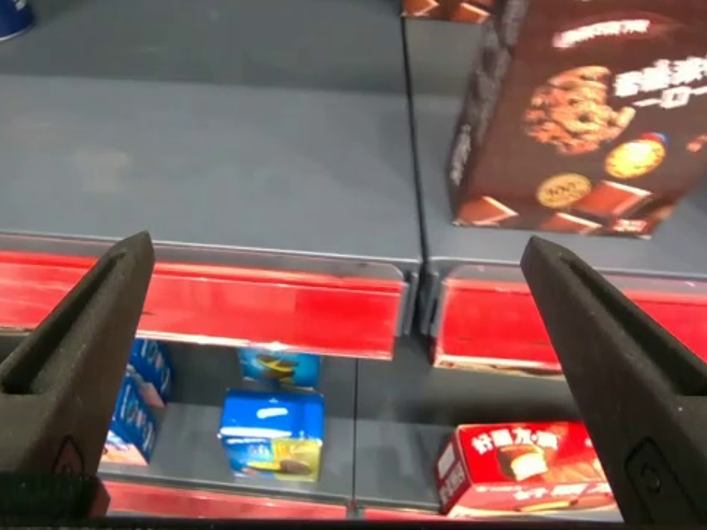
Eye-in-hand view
> i need the depth for the spot at (601, 418)
No need to be exact. Say it as you would aloud.
ninety-six millimetres
> Please compute the straight-line distance between the spot at (558, 262) and the spot at (255, 225). No need to be exact. Say it as you would aloud.
one hundred forty-nine millimetres
> which one closer to camera, the spot at (2, 198) or the spot at (140, 471)?
the spot at (2, 198)
> How far off is the spot at (558, 262) from whoever took this picture? No need to be exact. Say it as you would aloud.
one hundred fourteen millimetres
> What's the depth to the spot at (626, 180)? No need to be exact. Say it as you would aloud.
two hundred eight millimetres
> How far apart, point to point, are the spot at (626, 180) and the spot at (2, 198)? No need to be exact. Say it as you would aloud.
two hundred eighty-nine millimetres
> Could you check if the spot at (245, 172) is closer to the camera than 100 millimetres?
no
> How far into the scene is the spot at (255, 225), counting from the camera? No need to be exact. Say it as you would aloud.
two hundred twenty-eight millimetres
